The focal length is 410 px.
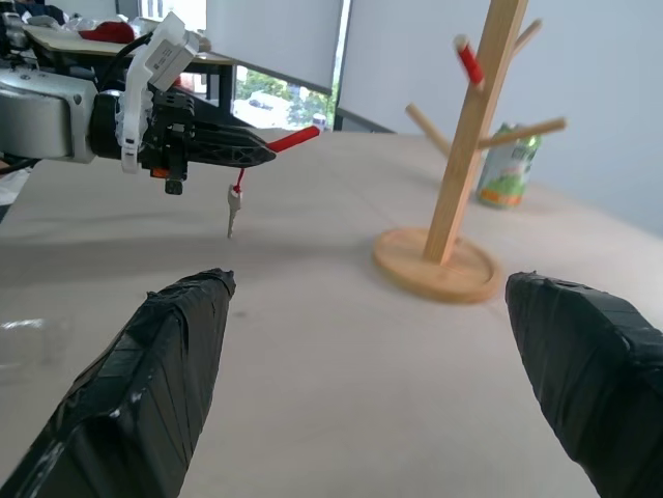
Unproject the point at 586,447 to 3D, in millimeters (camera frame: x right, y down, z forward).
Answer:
(45, 34, 70)

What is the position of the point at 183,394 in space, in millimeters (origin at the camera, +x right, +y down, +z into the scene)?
(-25, 25, 71)

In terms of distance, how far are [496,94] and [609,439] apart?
31.1cm

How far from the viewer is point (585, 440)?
0.070 metres

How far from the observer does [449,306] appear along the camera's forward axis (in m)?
0.334

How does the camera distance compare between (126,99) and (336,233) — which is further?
(336,233)

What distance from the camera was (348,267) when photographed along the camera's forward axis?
0.370 meters

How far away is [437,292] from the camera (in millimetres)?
333

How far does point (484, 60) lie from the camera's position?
0.305m

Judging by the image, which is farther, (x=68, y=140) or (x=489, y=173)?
(x=489, y=173)

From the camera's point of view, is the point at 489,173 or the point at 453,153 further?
the point at 489,173

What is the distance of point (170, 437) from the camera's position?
6.6 centimetres

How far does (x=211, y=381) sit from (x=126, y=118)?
25.7 cm

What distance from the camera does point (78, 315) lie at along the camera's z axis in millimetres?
272

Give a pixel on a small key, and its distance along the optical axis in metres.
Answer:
(234, 202), 0.376 metres

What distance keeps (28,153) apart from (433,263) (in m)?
0.329

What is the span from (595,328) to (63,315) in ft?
0.991

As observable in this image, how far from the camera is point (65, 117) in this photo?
285 millimetres
